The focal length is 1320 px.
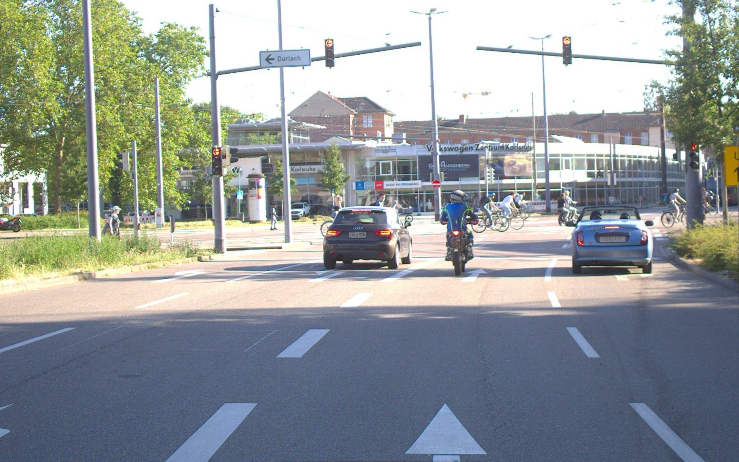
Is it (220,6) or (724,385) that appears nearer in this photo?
(724,385)

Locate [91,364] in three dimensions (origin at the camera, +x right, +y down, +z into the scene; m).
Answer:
(-2.66, 1.32, 12.73)

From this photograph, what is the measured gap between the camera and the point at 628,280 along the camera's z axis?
2497cm

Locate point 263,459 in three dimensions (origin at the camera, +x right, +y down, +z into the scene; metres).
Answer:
(-0.63, 1.40, 7.99)

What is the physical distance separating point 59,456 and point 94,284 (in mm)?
16574

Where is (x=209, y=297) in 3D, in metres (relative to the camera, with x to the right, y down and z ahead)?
(-2.53, 1.13, 21.27)

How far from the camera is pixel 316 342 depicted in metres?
14.5

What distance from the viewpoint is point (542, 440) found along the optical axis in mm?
8663

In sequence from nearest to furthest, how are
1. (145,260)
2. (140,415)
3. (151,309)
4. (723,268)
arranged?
1. (140,415)
2. (151,309)
3. (723,268)
4. (145,260)

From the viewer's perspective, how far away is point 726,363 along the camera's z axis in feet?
41.4

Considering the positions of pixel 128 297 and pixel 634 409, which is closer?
pixel 634 409

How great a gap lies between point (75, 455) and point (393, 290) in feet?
48.4

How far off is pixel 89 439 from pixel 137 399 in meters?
1.78

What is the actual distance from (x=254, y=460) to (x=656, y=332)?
8.56 m

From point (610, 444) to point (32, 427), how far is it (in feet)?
13.0

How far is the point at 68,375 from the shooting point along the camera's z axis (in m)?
11.9

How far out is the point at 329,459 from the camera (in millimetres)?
8082

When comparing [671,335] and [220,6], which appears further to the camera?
[220,6]

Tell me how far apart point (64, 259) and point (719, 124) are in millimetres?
14526

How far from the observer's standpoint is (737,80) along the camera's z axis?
29.8 m

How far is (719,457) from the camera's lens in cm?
801

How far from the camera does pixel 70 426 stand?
920 cm

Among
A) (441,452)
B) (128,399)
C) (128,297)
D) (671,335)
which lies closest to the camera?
(441,452)
